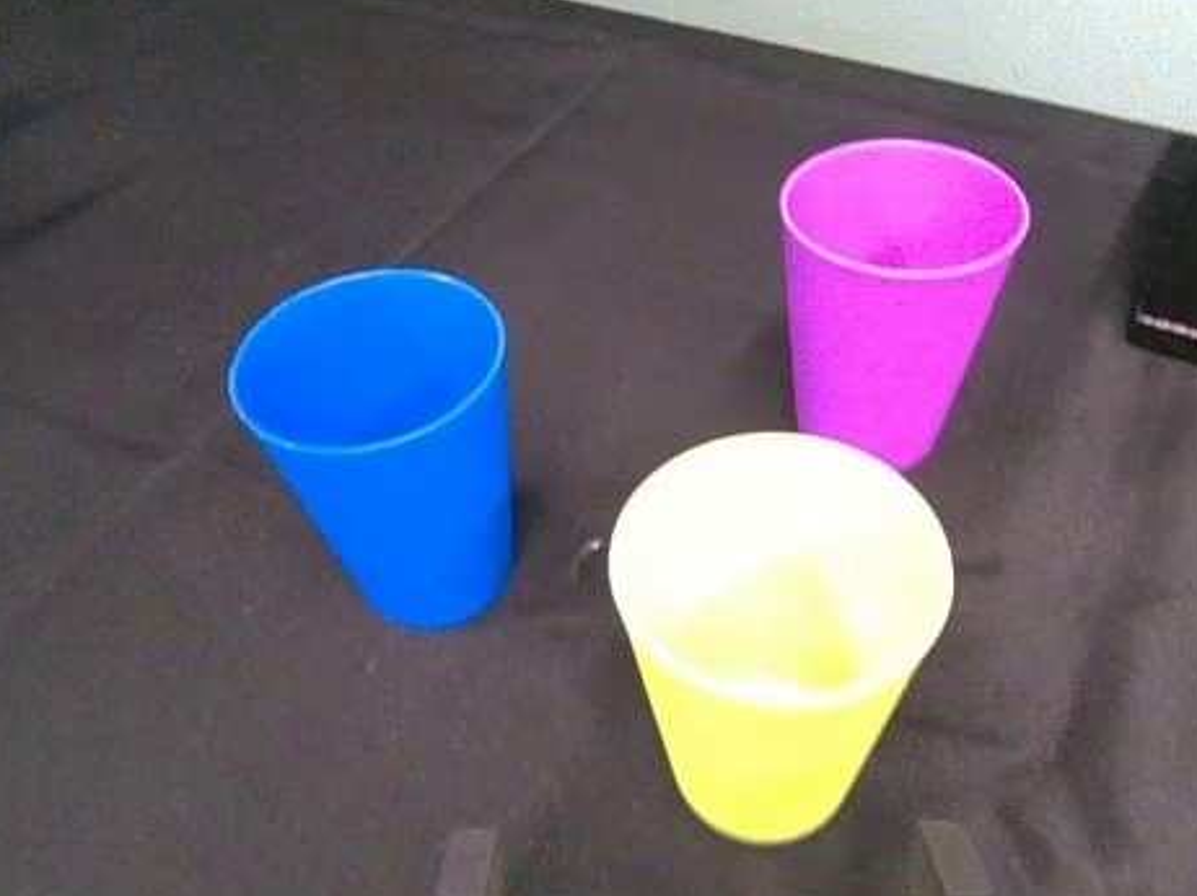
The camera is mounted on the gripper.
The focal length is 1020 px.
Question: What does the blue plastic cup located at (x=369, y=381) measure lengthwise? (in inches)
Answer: 3.4

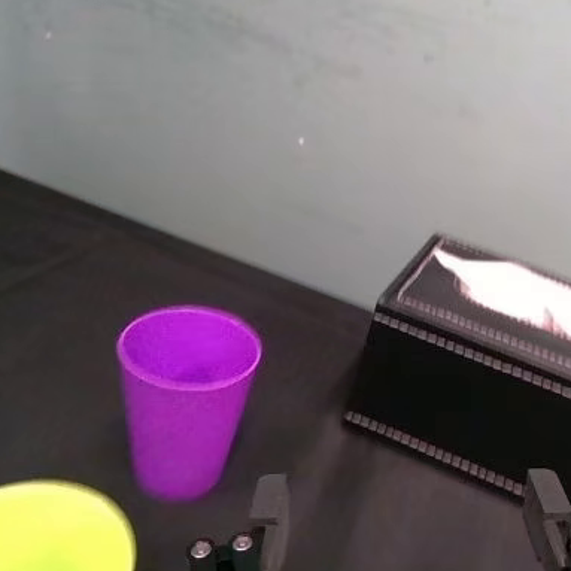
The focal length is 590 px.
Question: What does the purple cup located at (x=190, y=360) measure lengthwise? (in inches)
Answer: 3.7

